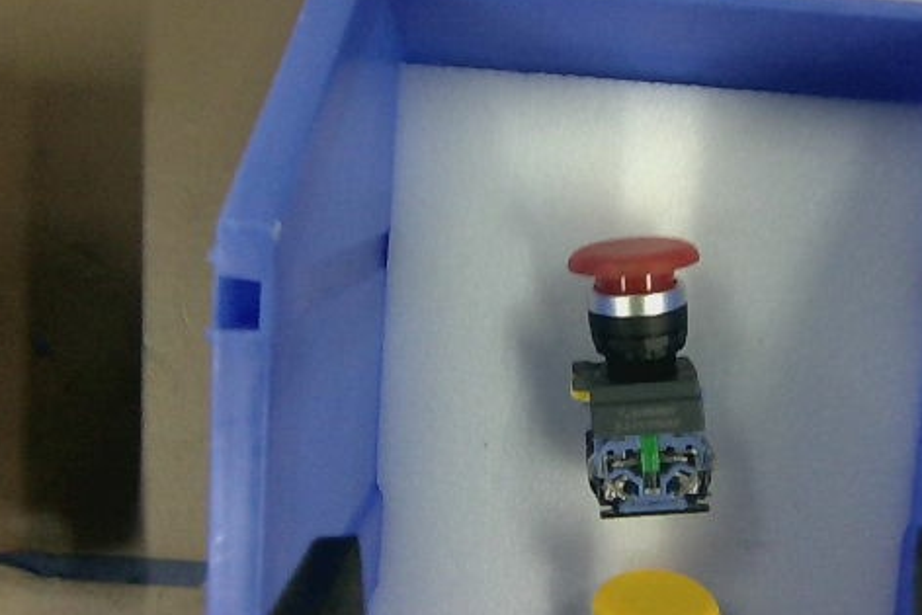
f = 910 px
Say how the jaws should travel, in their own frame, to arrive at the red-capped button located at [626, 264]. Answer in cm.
0.5 right; 3.5 up; 10.2 forward
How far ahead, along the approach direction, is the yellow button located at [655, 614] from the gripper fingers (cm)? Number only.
10.2
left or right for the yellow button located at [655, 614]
right
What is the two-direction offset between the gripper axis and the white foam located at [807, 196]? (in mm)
63 right; 52 up
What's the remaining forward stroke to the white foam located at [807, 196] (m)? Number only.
0.132
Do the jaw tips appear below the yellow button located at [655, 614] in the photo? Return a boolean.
False
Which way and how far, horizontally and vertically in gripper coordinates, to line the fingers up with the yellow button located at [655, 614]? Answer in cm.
1.4 right; 6.9 down
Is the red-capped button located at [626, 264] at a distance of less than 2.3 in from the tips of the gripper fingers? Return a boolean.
False
